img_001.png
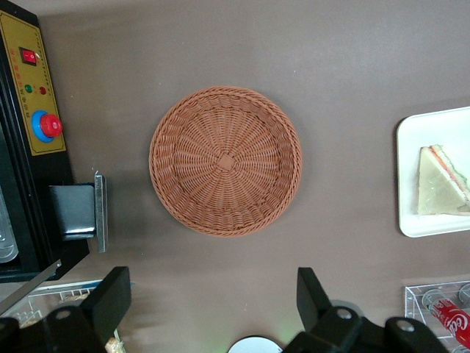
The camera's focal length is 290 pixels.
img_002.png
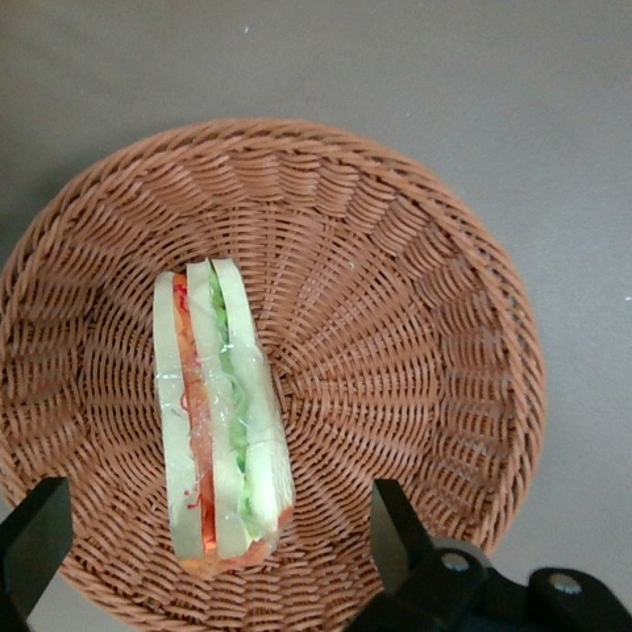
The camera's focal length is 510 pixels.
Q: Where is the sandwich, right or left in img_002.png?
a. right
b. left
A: b
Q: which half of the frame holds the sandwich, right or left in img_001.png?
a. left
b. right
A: b
